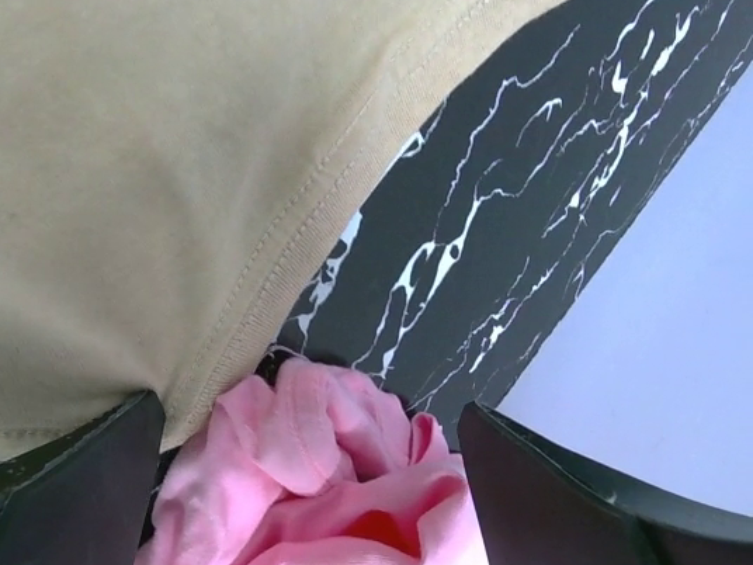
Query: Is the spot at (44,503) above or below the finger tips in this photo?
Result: Below
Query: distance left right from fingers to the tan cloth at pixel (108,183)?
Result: 4.0 centimeters to the left
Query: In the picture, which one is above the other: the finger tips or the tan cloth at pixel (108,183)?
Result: The tan cloth at pixel (108,183)
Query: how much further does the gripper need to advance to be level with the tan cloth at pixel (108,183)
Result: About 1.7 centimeters
